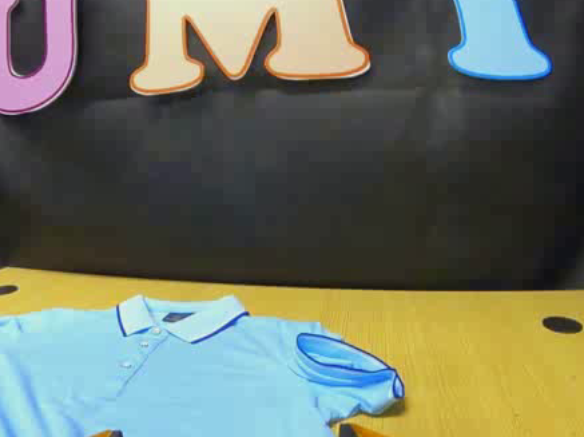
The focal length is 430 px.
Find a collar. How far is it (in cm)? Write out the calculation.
Pixel: (218, 312)
Edges: (118, 319), (235, 319)
Size in pixels = 235 - 118 = 117 px
Actual size ≈ 15.0 cm
Distance from the camera = focal length * actual size / size in pixels = 430 * 15.0 / 117 = 55.1 cm
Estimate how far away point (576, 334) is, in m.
0.376
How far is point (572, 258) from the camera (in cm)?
53.2
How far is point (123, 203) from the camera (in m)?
0.684
